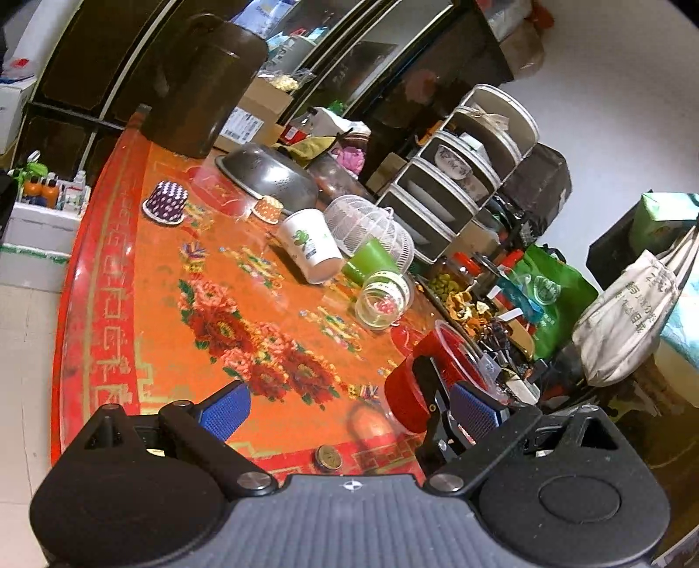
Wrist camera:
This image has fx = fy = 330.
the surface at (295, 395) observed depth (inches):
10
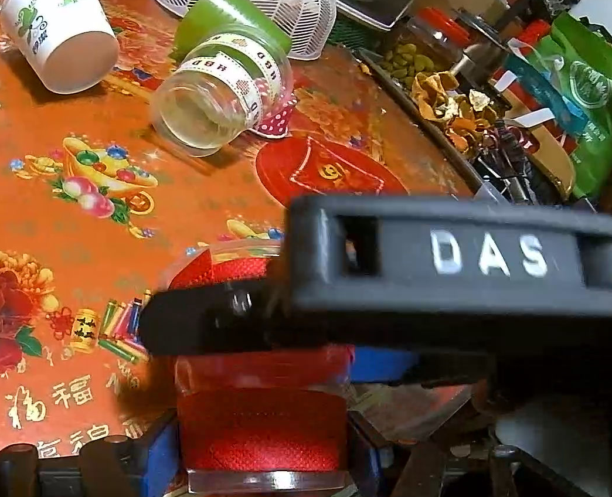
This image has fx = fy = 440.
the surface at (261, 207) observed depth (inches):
11
